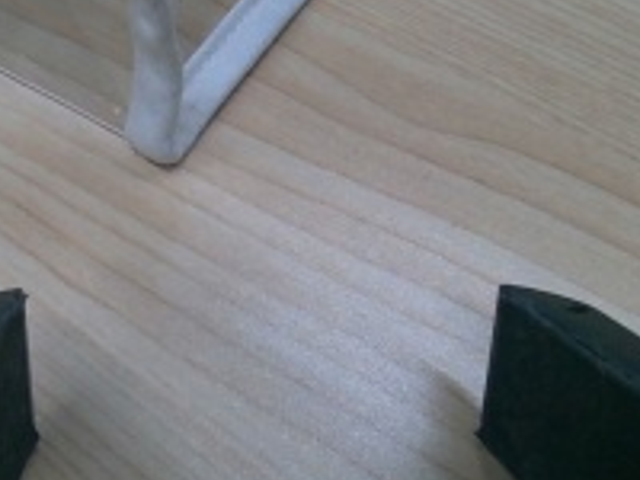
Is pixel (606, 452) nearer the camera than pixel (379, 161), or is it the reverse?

Pixel (606, 452).

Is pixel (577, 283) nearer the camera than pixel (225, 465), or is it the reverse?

Pixel (225, 465).

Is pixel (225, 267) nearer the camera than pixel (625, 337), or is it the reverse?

Pixel (625, 337).

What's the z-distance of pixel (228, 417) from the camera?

10.6cm.

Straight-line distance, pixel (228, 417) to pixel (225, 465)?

0.8cm.

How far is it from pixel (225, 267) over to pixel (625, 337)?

6.3cm.

